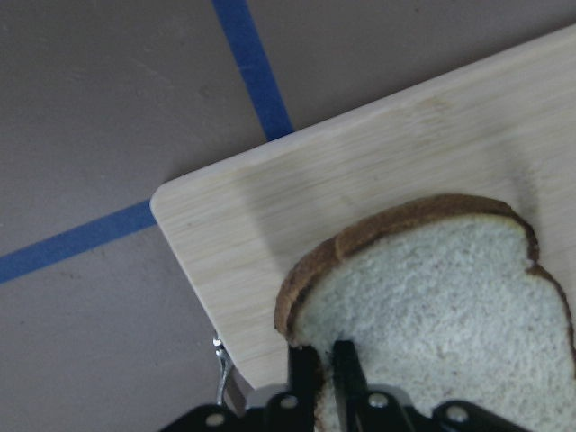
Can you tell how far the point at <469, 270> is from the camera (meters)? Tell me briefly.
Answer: The depth is 0.139 m.
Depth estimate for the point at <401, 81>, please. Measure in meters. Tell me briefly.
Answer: I'd say 0.142 m.
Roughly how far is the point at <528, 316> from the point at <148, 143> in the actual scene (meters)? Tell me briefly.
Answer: About 0.147 m apart.
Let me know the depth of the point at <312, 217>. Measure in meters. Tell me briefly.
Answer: Roughly 0.142 m from the viewpoint.
